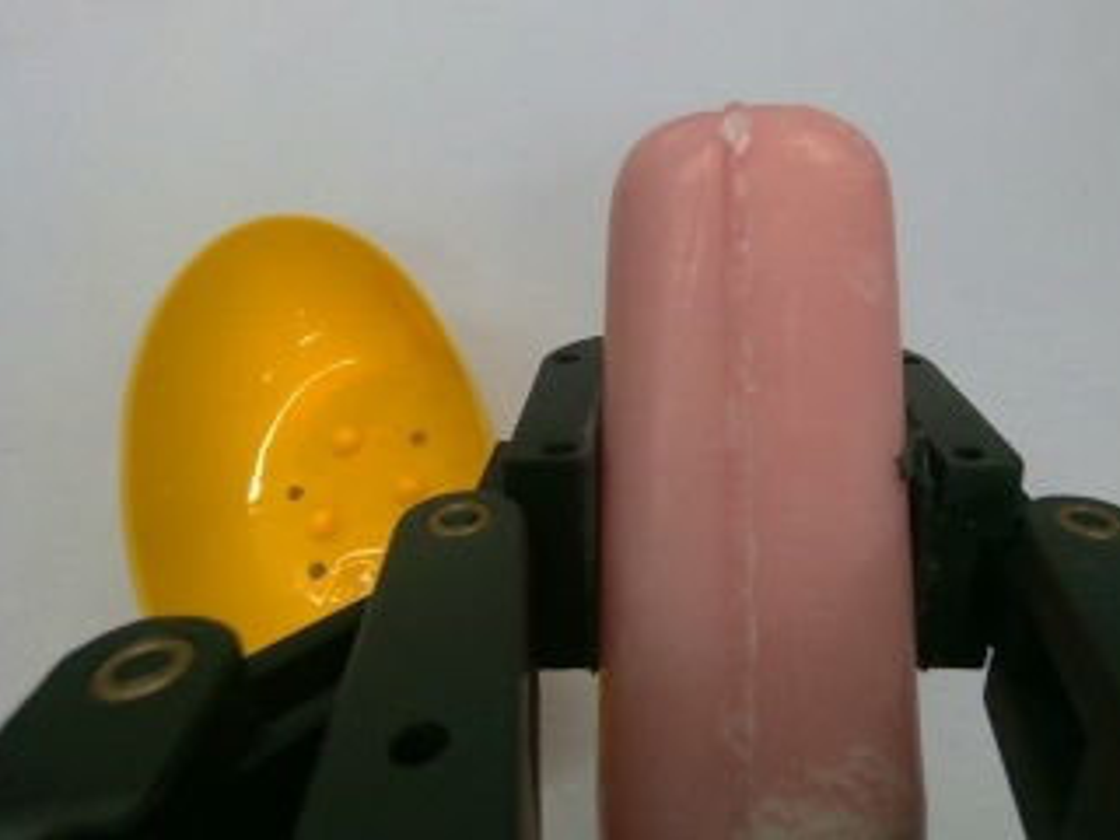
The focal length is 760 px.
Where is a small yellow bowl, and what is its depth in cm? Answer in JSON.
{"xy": [299, 428], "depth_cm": 18.6}
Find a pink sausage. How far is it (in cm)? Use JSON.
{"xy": [754, 474], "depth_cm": 7.8}
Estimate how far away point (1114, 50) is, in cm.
27.1
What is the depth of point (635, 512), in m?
0.081
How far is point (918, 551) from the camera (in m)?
0.083
